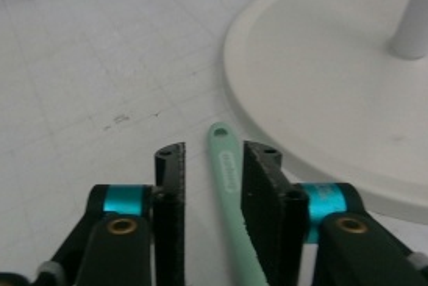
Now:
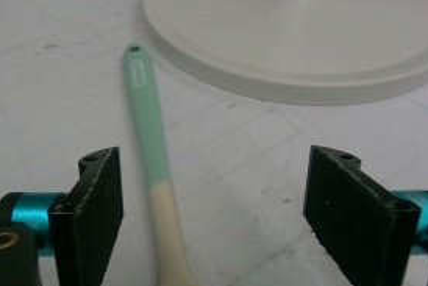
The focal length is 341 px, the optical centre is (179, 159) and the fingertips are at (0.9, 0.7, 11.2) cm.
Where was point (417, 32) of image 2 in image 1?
out of view
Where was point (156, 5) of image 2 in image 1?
[242, 72]
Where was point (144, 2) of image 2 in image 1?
[226, 63]
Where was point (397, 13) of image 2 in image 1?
out of view
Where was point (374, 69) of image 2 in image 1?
out of view
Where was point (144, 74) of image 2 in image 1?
[236, 174]
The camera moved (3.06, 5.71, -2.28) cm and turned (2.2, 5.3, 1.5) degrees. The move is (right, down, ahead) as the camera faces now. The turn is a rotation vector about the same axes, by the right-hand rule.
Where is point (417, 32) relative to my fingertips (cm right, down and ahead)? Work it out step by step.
Match in image 1: out of view, so can't triangulate
Depth ≈ 18.7 cm
Right of the camera ≈ 13.2 cm
Down from the camera ≈ -7.1 cm
Offset = (right, down, depth) - fingertips = (13.2, -7.1, 18.7) - (0.9, 0.7, 11.2) = (12.3, -7.8, 7.5) cm
Between the fingers? no
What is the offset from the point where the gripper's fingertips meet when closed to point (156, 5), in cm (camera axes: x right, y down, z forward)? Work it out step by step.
Match in image 1: (242, 72)
Lens distortion: small
With the camera's turn undone = (242, 72) rotated by (-2.2, -5.3, -1.5) degrees = (207, 86)
Disparity in y = 86 - 5 = 81 px
Pixels from centre = 86 - 159 = -73 px
Depth = (focal length · move down - pixels from centre · move ahead) / disparity = (341 · 5.71 - (-73) · (-2.28)) / 81 = (1947.11 - 166.44) / 81 = 1780.67 / 81 = 22.0 cm
Right of the camera = (x - centre x) · depth / focal length = (156 - 179) · 22.0 / 341 = -1.5 cm
Down from the camera = (y - centre y) · depth / focal length = (5 - 159) · 22.0 / 341 = -9.9 cm
Offset = (right, down, depth) - fingertips = (-1.5, -9.9, 22.0) - (0.9, 0.7, 11.2) = (-2.4, -10.6, 10.8) cm
Between the fingers? no
